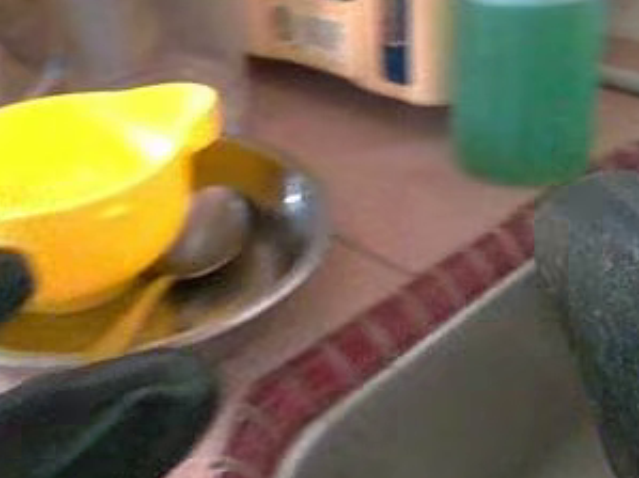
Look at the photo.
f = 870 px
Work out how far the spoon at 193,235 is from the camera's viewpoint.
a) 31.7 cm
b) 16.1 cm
a) 31.7 cm

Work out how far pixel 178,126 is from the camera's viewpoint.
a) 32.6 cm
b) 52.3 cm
a) 32.6 cm

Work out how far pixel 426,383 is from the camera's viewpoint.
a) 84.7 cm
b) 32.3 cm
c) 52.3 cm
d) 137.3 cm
b) 32.3 cm

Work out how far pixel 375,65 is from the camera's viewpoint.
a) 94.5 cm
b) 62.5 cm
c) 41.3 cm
c) 41.3 cm

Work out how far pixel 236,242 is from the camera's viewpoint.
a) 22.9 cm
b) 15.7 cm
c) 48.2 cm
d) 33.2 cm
d) 33.2 cm

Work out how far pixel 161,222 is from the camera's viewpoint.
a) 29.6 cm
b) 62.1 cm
a) 29.6 cm

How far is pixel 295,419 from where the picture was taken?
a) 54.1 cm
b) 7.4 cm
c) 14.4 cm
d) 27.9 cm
d) 27.9 cm

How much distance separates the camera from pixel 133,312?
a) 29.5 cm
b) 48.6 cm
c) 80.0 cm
a) 29.5 cm

